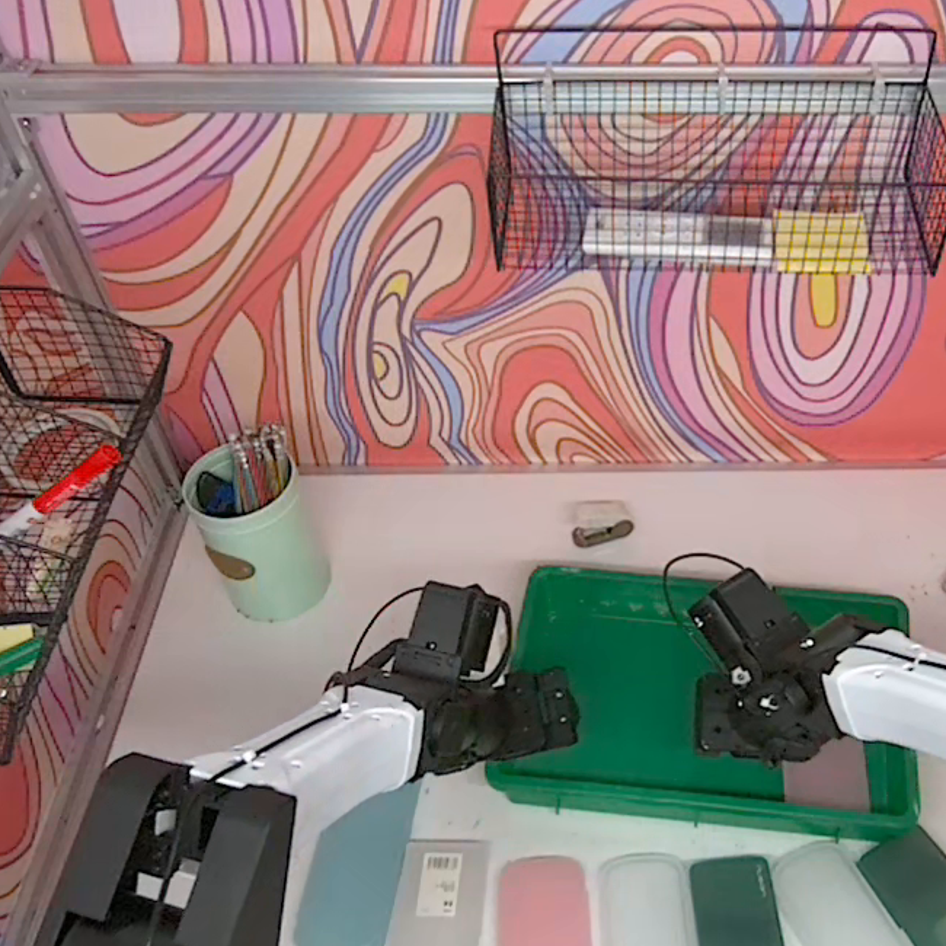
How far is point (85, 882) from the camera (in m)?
0.489
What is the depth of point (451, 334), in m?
1.135
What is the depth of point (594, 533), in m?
1.167
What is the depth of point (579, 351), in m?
1.154
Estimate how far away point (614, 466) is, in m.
1.269
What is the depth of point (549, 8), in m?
0.892
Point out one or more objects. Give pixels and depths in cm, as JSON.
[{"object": "pink pencil case", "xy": [549, 905], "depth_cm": 90.6}, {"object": "clear box in basket", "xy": [737, 237], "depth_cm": 83.4}, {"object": "green pen cup", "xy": [249, 510], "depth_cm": 100.4}]
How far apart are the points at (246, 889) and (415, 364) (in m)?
0.779
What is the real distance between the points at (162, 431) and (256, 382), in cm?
13.4
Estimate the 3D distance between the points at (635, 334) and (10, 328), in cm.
59.3
